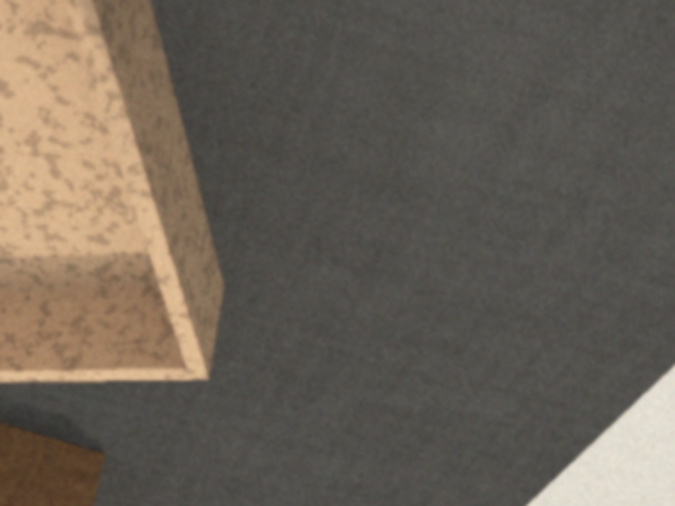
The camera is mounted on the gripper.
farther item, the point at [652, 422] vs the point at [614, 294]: The point at [652, 422]
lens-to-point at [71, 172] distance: 16.7 cm
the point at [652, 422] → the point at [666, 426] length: 2.8 cm
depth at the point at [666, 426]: 162.5 cm
